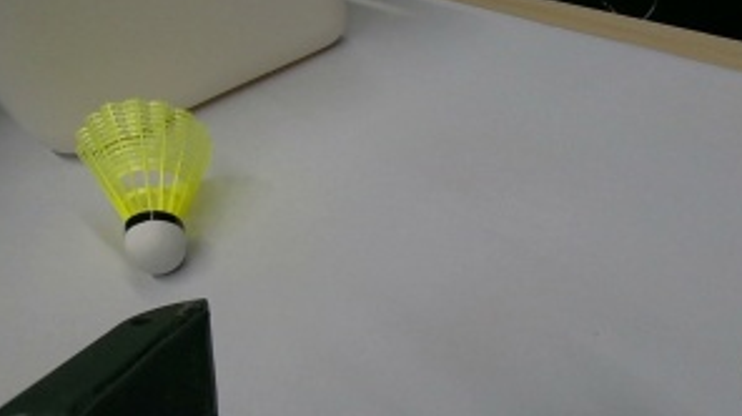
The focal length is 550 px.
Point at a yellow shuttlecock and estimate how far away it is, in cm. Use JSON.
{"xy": [144, 144], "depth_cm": 26.6}
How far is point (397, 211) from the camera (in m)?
0.279
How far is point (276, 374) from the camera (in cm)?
21.4
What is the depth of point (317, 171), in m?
0.314
